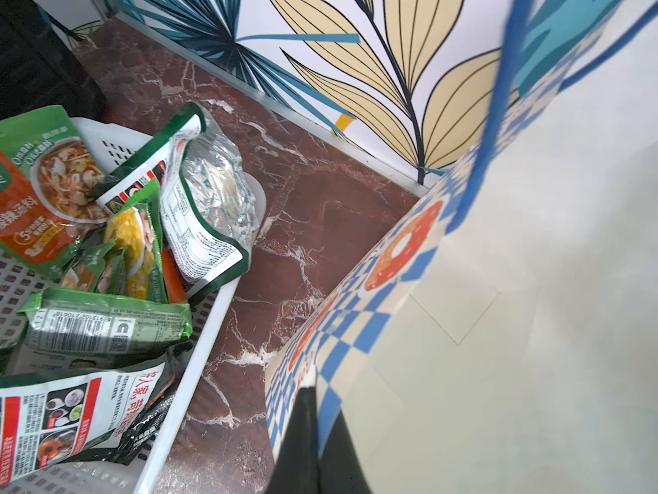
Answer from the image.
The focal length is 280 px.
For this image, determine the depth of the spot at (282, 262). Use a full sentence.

In camera coordinates, the spot at (282, 262) has a depth of 38.2 centimetres.

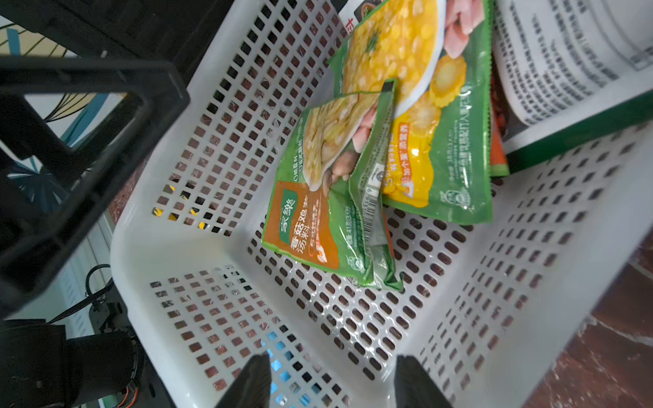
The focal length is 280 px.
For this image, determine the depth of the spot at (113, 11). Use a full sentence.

In camera coordinates, the spot at (113, 11) has a depth of 23.7 centimetres.

